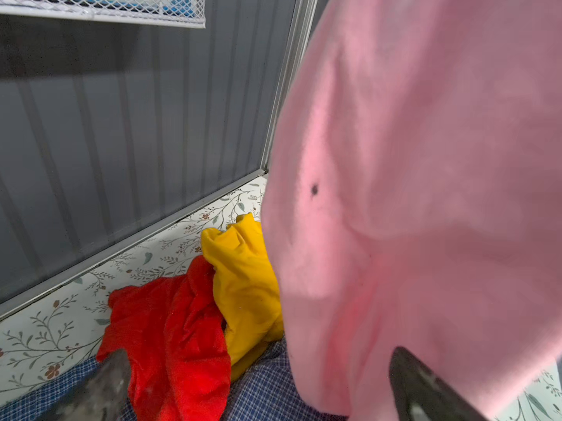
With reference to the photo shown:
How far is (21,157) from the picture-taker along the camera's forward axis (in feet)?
0.968

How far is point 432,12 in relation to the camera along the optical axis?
10.0cm

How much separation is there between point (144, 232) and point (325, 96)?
19.69 inches

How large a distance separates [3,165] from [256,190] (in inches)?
18.93

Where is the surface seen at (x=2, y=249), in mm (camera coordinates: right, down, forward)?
(-381, 49, 323)

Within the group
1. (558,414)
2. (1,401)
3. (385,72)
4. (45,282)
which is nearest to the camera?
(385,72)

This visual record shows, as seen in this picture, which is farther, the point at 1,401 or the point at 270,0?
the point at 270,0

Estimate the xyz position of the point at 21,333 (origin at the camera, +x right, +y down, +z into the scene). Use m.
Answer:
(-0.345, 0.153, 0.315)

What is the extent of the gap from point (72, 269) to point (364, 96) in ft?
1.651

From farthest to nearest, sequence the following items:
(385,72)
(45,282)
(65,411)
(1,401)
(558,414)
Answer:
(558,414) → (45,282) → (1,401) → (385,72) → (65,411)

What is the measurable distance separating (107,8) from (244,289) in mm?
281

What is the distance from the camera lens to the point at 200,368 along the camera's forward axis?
24.3 cm

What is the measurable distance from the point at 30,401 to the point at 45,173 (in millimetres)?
257

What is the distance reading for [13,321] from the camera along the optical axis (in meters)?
0.322

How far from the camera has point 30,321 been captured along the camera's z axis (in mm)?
327

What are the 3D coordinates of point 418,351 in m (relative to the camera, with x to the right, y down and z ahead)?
(0.058, 0.056, 0.116)

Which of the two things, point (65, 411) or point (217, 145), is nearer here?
point (65, 411)

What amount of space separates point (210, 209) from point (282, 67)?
0.374m

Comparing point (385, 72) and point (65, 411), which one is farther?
point (385, 72)

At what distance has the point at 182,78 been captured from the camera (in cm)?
43.2

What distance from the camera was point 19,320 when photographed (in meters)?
0.325

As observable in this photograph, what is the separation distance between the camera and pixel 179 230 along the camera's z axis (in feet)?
1.693

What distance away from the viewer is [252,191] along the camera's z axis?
0.676 meters
